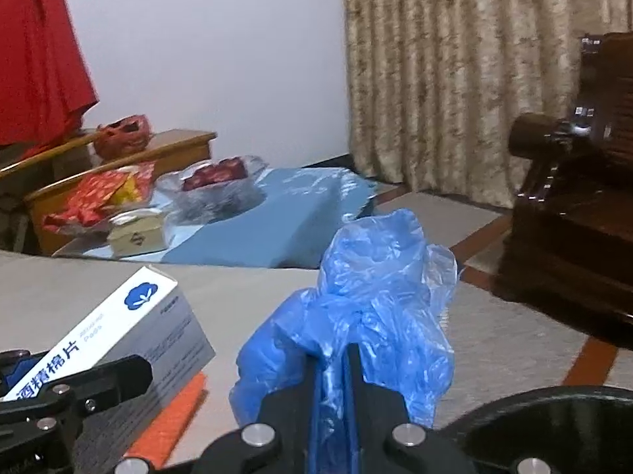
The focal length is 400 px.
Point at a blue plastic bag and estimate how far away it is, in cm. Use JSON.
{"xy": [381, 295], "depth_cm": 14.1}
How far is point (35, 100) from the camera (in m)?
1.064
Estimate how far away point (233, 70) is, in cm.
194.9
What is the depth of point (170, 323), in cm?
17.2
